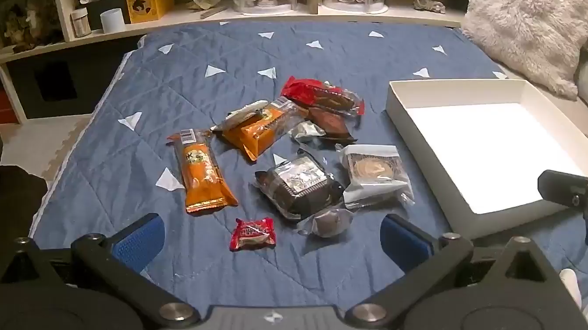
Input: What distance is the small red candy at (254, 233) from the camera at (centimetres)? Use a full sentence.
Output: The small red candy at (254, 233) lies at roughly 31.0 centimetres from the camera.
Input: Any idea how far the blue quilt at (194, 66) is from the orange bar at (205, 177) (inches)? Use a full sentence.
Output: The vector from the blue quilt at (194, 66) to the orange bar at (205, 177) has a length of 11.7 inches.
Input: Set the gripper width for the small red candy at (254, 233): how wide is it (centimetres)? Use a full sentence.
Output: To fit around the small red candy at (254, 233), the fingers should spread 2.8 centimetres.
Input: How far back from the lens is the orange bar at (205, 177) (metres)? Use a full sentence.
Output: Looking through the camera, the orange bar at (205, 177) is about 0.350 metres away.
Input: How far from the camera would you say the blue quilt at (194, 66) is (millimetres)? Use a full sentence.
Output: The distance from the camera to the blue quilt at (194, 66) is 579 millimetres.
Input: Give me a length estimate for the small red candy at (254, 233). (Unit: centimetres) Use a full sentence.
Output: The span of the small red candy at (254, 233) along its longest direction is 4.3 centimetres.
